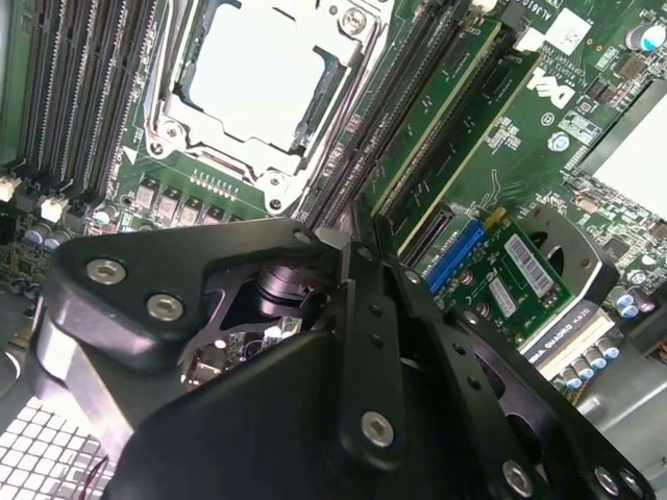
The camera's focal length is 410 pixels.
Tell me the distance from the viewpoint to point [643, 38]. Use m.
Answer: approximately 0.144 metres
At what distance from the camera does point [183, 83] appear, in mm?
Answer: approximately 159 millimetres
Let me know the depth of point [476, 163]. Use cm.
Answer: approximately 17.8 centimetres
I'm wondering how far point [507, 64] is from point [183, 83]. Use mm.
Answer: approximately 119 millimetres
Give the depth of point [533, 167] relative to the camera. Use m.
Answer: approximately 0.178 metres
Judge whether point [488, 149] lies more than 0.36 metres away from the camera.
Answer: no
